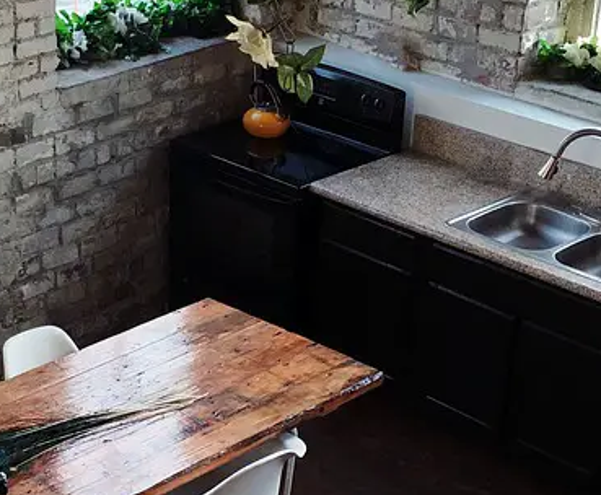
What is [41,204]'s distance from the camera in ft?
19.7

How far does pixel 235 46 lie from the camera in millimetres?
6624

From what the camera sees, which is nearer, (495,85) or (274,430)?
(274,430)

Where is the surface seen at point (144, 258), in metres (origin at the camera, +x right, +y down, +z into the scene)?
(-0.71, 0.05, 6.60)

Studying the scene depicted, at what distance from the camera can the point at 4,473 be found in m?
4.12

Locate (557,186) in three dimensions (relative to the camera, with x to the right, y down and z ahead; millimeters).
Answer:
(1051, -249, 6023)

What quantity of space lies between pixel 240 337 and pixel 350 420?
1.23 metres

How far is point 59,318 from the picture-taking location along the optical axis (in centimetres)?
628

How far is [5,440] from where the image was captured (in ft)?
14.0

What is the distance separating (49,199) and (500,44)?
197 centimetres

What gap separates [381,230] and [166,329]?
3.86ft

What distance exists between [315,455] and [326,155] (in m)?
1.33

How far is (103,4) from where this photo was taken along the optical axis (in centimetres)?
624

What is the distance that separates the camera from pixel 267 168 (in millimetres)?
6161

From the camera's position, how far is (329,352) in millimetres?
4967

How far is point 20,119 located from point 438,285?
179cm

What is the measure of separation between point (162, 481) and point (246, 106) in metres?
2.96

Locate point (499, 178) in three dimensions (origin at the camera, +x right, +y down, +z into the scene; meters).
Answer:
(0.83, -0.29, 6.14)

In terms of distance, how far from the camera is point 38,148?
589 cm
